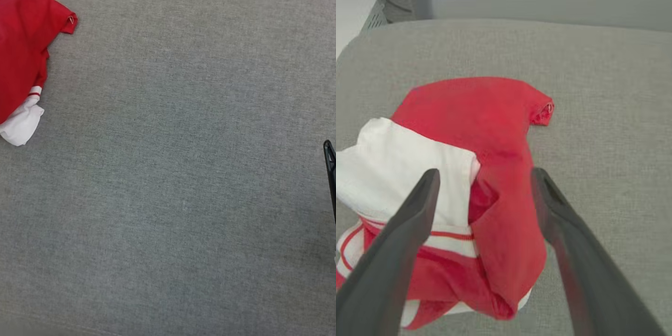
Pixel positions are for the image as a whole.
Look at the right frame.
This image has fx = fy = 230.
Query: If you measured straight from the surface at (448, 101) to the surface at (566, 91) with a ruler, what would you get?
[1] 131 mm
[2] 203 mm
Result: [1]
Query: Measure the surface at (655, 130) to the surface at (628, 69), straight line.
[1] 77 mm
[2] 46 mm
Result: [1]
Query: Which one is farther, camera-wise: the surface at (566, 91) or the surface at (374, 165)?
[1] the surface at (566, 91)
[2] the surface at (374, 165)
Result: [1]
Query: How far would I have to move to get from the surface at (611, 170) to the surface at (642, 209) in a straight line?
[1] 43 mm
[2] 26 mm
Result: [1]
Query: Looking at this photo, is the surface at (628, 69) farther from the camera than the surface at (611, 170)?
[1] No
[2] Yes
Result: [2]
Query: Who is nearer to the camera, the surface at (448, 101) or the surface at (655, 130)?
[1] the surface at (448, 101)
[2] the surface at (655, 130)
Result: [1]
